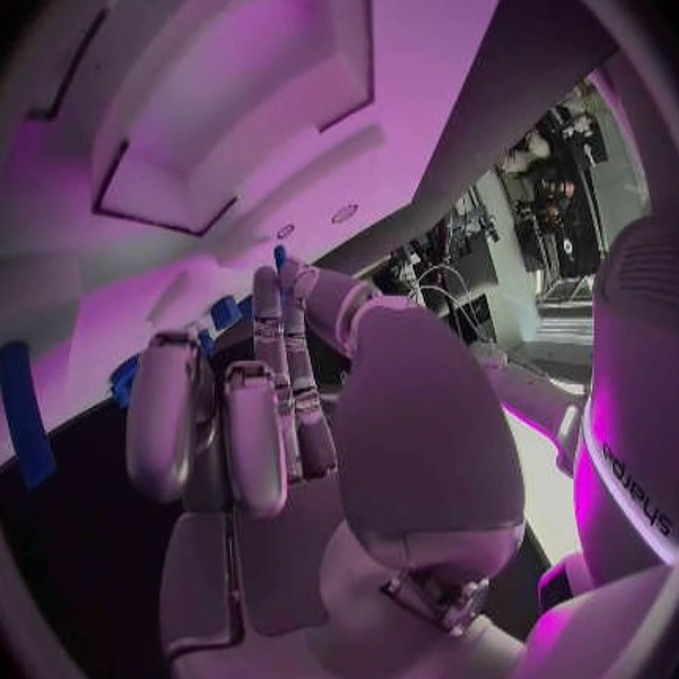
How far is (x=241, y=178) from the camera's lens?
0.180ft

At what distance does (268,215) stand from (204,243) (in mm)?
36

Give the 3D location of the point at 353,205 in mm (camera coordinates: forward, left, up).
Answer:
(153, -11, 83)

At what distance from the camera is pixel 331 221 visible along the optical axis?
0.514 ft

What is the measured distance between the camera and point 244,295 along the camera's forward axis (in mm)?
192

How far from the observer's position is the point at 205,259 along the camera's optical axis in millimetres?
107

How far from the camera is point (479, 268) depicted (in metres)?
1.324

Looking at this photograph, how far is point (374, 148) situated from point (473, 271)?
1.597m

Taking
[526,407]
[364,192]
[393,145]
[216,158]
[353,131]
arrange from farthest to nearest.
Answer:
[526,407]
[364,192]
[393,145]
[353,131]
[216,158]

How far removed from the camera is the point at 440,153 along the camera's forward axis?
0.140 metres

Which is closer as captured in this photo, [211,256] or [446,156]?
[211,256]

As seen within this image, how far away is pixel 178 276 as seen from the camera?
101 mm

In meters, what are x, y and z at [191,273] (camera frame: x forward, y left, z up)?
(0.108, 0.088, 0.033)

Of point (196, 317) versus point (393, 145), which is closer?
point (393, 145)

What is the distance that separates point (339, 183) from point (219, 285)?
0.103m

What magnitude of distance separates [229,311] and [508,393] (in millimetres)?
531

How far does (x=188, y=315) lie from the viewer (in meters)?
0.148

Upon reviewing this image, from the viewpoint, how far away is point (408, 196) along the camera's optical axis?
207 mm

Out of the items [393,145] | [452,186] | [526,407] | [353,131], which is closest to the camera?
[353,131]

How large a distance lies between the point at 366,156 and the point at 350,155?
1.5cm

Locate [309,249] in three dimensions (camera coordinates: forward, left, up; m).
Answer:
(0.193, 0.028, 0.068)

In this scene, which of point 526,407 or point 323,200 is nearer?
point 323,200

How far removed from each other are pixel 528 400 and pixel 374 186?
0.473 meters
